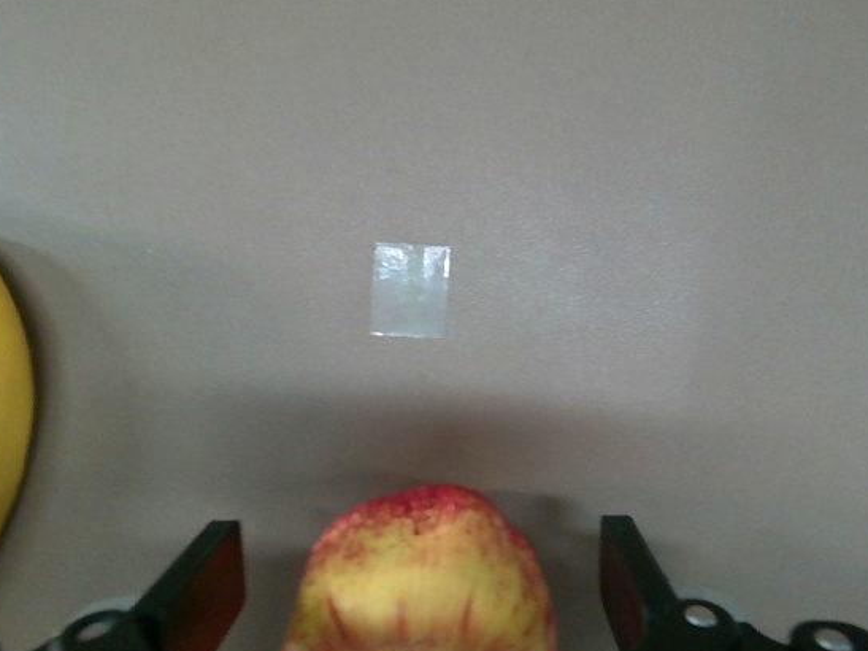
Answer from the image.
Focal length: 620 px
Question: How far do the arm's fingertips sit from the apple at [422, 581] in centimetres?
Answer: Distance from the fingertips to the apple at [422, 581]: 2.2 cm.

